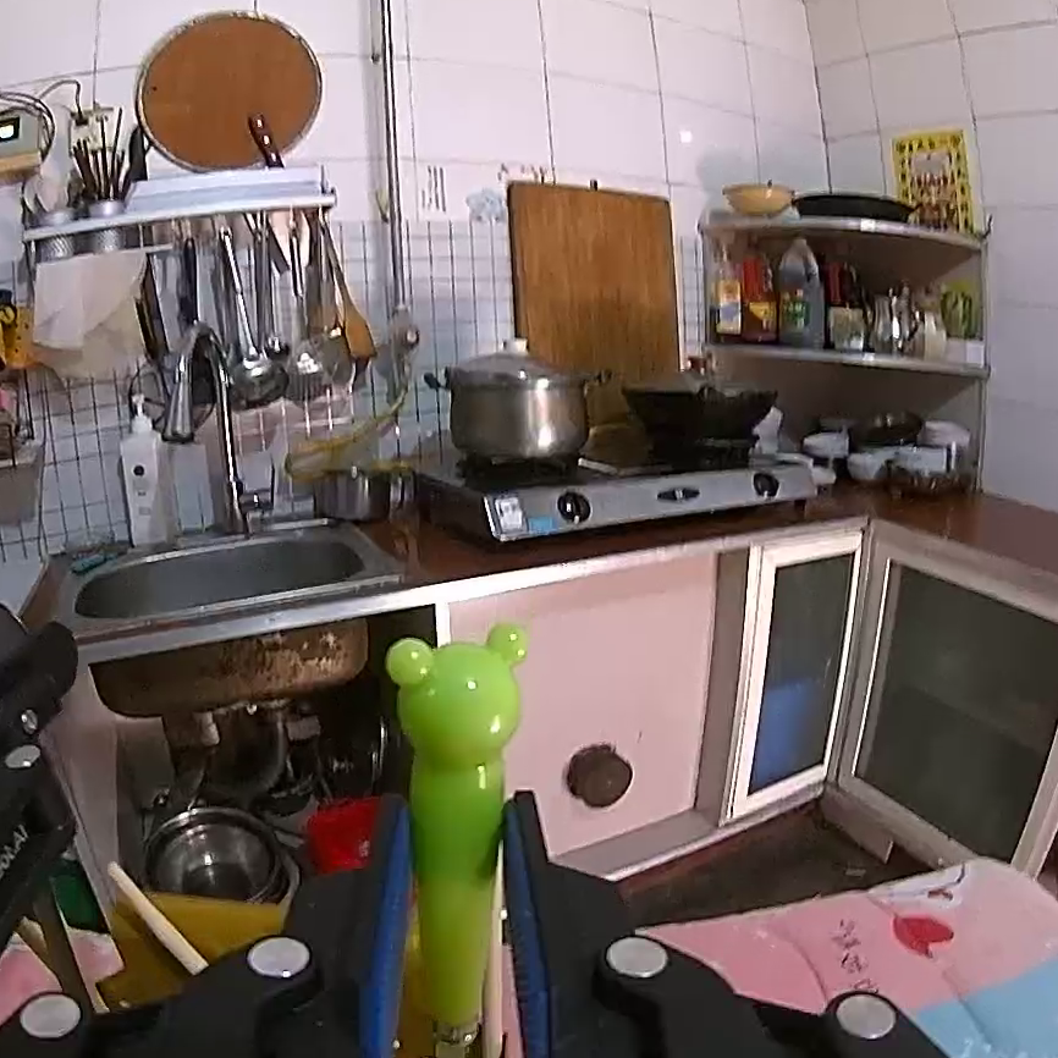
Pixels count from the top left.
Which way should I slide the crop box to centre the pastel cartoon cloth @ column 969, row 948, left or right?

Right

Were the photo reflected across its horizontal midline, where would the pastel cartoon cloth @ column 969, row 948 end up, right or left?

Right

